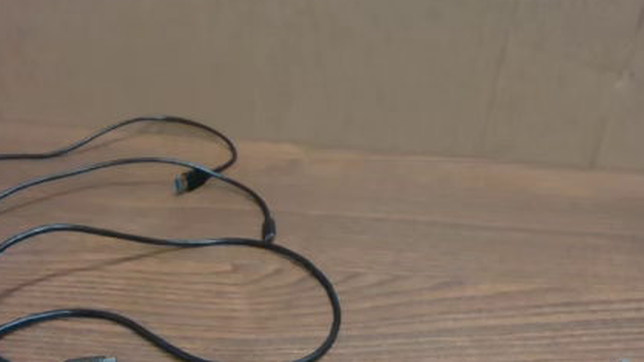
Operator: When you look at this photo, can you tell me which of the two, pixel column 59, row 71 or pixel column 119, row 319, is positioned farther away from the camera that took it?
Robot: Of pixel column 59, row 71 and pixel column 119, row 319, the more distant from the viewpoint is pixel column 59, row 71.
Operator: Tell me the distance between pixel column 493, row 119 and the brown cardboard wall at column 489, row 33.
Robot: The estimated distance from the brown cardboard wall at column 489, row 33 to pixel column 493, row 119 is 4.0 inches.
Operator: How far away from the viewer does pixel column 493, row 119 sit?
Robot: From where the picture was taken, pixel column 493, row 119 is about 23.5 inches away.
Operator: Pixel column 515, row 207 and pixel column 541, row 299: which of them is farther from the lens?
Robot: Comparing pixel column 515, row 207 with pixel column 541, row 299, the object at greater depth is pixel column 515, row 207.
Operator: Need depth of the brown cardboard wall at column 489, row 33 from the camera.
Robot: The z-distance from the camera to the brown cardboard wall at column 489, row 33 is 21.9 inches.
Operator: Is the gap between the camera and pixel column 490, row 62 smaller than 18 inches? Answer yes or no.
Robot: No.
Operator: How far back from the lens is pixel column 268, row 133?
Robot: Measured from the camera, pixel column 268, row 133 is 24.8 inches away.
